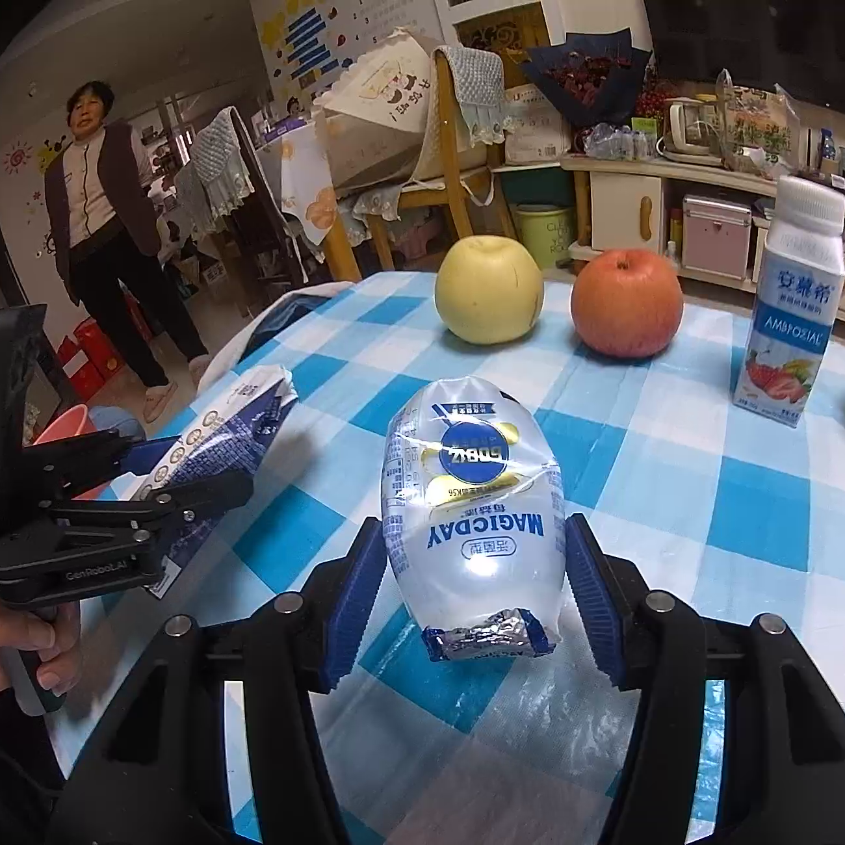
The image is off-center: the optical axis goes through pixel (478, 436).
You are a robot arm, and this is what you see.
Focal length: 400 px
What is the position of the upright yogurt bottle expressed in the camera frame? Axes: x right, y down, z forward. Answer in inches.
(6.2, -2.5, 5.7)

